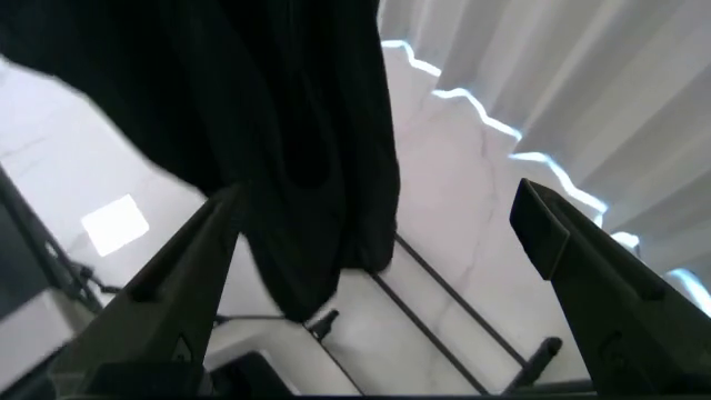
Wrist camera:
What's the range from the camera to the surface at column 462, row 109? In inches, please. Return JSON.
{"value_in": 56}
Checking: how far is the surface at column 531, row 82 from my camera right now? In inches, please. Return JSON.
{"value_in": 46}
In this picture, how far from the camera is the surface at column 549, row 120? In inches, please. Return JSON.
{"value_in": 46}
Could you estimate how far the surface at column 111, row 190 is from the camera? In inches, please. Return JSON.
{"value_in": 45}
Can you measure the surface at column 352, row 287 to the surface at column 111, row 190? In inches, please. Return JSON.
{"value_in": 33}
